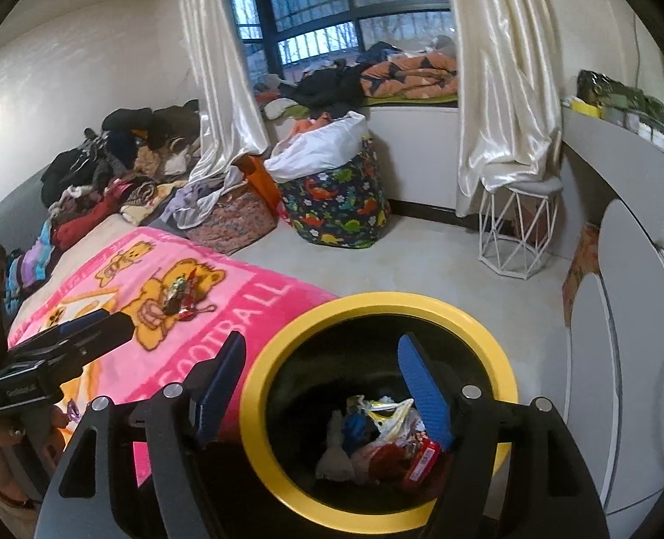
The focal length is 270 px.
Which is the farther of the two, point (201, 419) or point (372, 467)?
point (372, 467)

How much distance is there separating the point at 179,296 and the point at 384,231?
46.47 inches

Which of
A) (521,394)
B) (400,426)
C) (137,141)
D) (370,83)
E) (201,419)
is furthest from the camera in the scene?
(137,141)

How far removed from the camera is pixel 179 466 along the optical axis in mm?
45

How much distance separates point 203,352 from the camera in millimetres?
321

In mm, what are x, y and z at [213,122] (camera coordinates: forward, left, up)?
(1467, 776, 975)

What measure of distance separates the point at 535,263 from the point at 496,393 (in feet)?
3.273

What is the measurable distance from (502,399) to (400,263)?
3.394 feet

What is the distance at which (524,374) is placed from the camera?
0.648 meters

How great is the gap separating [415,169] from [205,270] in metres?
1.187

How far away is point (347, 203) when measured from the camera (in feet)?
3.820

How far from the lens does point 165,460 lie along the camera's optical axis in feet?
0.148

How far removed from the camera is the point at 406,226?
1422mm

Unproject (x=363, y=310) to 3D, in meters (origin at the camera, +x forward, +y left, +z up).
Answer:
(0.326, -0.038, -0.050)

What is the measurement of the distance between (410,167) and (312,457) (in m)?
1.348

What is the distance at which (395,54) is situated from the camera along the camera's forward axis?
1.038 meters

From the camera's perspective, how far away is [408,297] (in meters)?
0.320

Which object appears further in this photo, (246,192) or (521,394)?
(246,192)

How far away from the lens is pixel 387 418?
0.363 m

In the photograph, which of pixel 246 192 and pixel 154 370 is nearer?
pixel 154 370

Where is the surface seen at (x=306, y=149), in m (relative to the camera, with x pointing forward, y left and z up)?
(1.041, 0.104, 0.498)

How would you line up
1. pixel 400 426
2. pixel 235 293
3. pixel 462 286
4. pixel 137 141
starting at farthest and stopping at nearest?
pixel 137 141, pixel 462 286, pixel 235 293, pixel 400 426

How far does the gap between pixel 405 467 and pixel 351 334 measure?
0.224 metres
